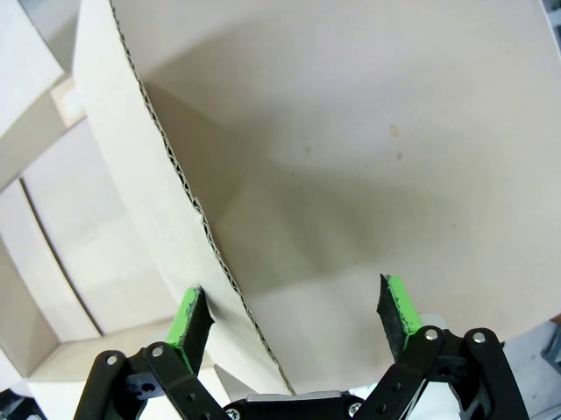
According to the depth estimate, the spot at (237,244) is 31 centimeters from the camera.
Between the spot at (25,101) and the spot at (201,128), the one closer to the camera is the spot at (25,101).
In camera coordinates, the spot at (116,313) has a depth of 36 centimeters.
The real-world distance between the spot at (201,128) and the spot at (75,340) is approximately 37 centimeters.
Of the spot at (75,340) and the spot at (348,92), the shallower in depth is the spot at (348,92).
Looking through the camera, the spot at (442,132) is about 26 centimeters away.
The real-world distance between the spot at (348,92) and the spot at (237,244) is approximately 18 centimeters.
